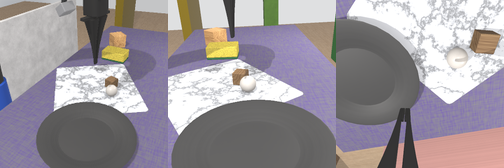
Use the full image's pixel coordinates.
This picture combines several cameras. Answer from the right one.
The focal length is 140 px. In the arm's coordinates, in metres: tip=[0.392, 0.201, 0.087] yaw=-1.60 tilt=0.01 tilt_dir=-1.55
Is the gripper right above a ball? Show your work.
Ball: pixel (457, 57)
Going straight down, the gripper lands at: (409, 59)
Gap right in the picture ≈ 0.078 m
Gap up in the picture ≈ 0.010 m
Picture right, in the arm's axes = (cos(yaw), sin(yaw)) = (cos(-1.60), sin(-1.60)) = (-0.029, -1.000)
Picture up, in the arm's axes = (-sin(yaw), cos(yaw)) = (1.000, -0.029)
Move = gap right × picture right + gap up × picture up = 0.078 × (-0.029, -1.000) + 0.010 × (1.000, -0.029) = (0.008, -0.078) m
New position = tip + move = (0.392, 0.201) + (0.008, -0.078) = (0.400, 0.123) m
Length of the move = √(0.008² + (-0.078)²) = 0.078 m
Lined up (within 0.02 m)? 0.078 ≥ 0.02, so no
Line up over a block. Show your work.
Block: pixel (484, 41)
Going straight down, the gripper lands at: (409, 59)
Gap right in the picture ≈ 0.117 m
Gap up in the picture ≈ 0.036 m
Picture right, in the arm's axes = (cos(yaw), sin(yaw)) = (cos(-1.60), sin(-1.60)) = (-0.029, -1.000)
Picture up, in the arm's axes = (-sin(yaw), cos(yaw)) = (1.000, -0.029)
Move = gap right × picture right + gap up × picture up = 0.117 × (-0.029, -1.000) + 0.036 × (1.000, -0.029) = (0.033, -0.118) m
New position = tip + move = (0.392, 0.201) + (0.033, -0.118) = (0.425, 0.083) m
Length of the move = √(0.033² + (-0.118)²) = 0.123 m
Lined up before the move (within 0.02 m)? 0.123 ≥ 0.02, so no
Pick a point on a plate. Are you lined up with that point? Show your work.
Plate: pixel (358, 72)
Going straight down, the gripper lands at: (409, 59)
Gap right in the picture ≈ -0.101 m
Gap up in the picture ≈ -0.036 m
Picture right, in the arm's axes = (cos(yaw), sin(yaw)) = (cos(-1.60), sin(-1.60)) = (-0.029, -1.000)
Picture up, in the arm's axes = (-sin(yaw), cos(yaw)) = (1.000, -0.029)
Move = gap right × picture right + gap up × picture up = -0.101 × (-0.029, -1.000) + (-0.036) × (1.000, -0.029) = (-0.033, 0.102) m
New position = tip + move = (0.392, 0.201) + (-0.033, 0.102) = (0.359, 0.303) m
Length of the move = √((-0.033)² + 0.102²) = 0.107 m
Lined up (within 0.02 m)? 0.107 ≥ 0.02, so no
